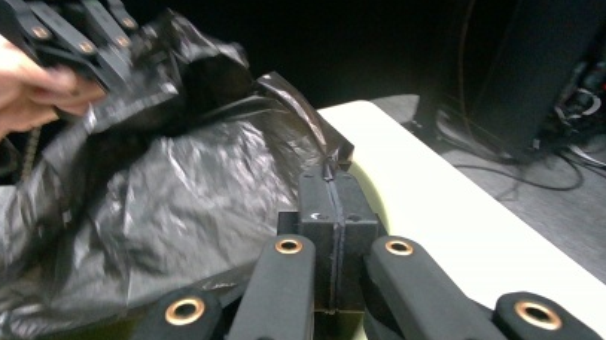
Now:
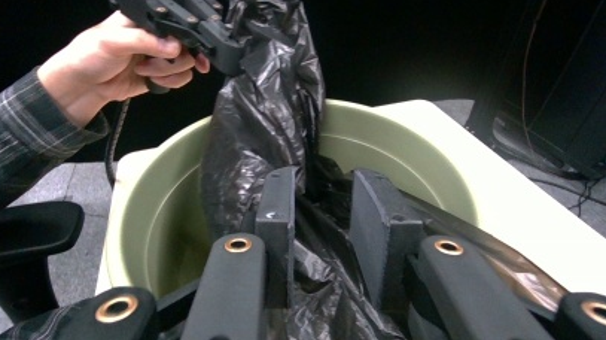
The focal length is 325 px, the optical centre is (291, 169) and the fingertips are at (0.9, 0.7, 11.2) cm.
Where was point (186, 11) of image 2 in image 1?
[80, 33]
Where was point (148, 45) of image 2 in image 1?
[33, 75]
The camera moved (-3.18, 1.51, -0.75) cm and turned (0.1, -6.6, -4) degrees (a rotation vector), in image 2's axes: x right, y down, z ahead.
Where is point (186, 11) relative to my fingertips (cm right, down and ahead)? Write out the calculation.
Same point in image 1: (80, 33)
Lens distortion: small
Without the rotation = (80, 33) rotated by (-0.1, 6.6, 4) degrees = (139, 30)
Disparity in x = 139 - 186 = -47 px
Pixels from centre = 139 - 291 = -152 px
Depth = (focal length * move right - pixels from centre * move ahead) / disparity = (325 * (-3.18) - (-152) * (-0.75)) / (-47) = (-1033.5 - 114) / (-47) = -1147.5 / (-47) = 24.4 cm
Right of the camera: about -7.9 cm
Down from the camera: about -12.0 cm
Offset = (right, down, depth) - fingertips = (-7.9, -12.0, 24.4) - (0.9, 0.7, 11.2) = (-8.8, -12.7, 13.2) cm
Between the fingers? no
